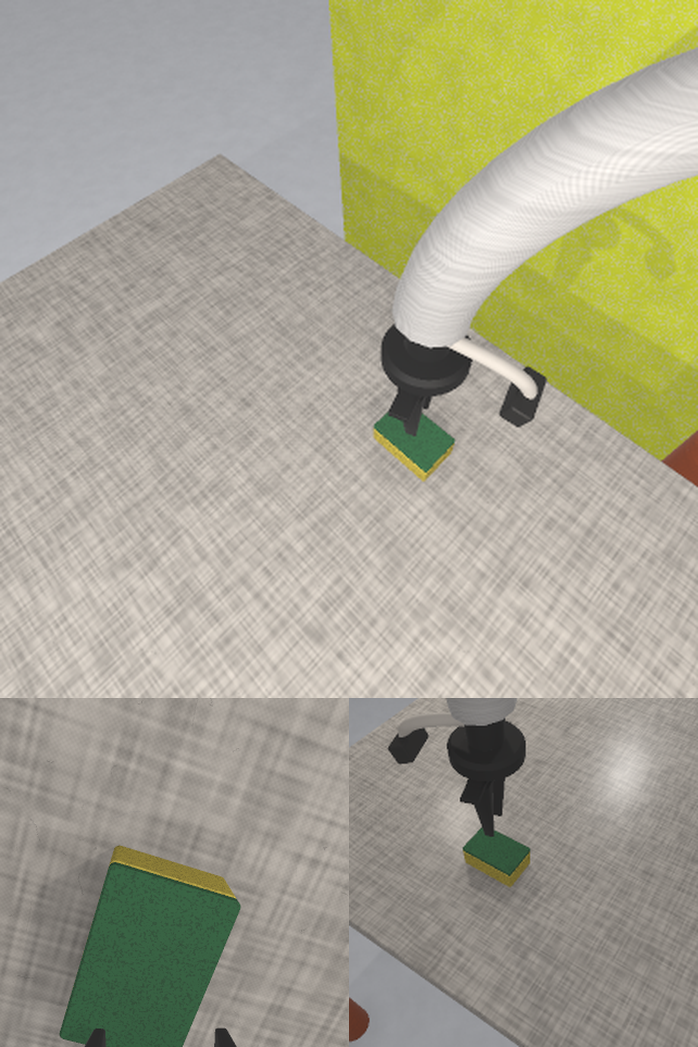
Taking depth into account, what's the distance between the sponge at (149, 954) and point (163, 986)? 1.6 cm.
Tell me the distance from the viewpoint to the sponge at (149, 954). 16.8 cm.
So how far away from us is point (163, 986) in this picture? 17.3 cm.
